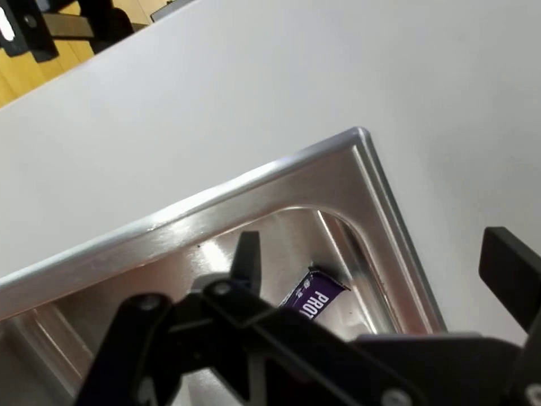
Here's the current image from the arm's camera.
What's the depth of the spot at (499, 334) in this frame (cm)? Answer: 31.1 centimeters
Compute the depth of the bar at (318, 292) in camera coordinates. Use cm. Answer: 31.4 centimeters
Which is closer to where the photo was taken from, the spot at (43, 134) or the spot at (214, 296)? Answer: The spot at (214, 296)
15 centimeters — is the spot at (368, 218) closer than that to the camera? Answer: No
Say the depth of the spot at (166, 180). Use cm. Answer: 29.9 centimeters
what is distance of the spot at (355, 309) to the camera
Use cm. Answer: 32.1 centimeters
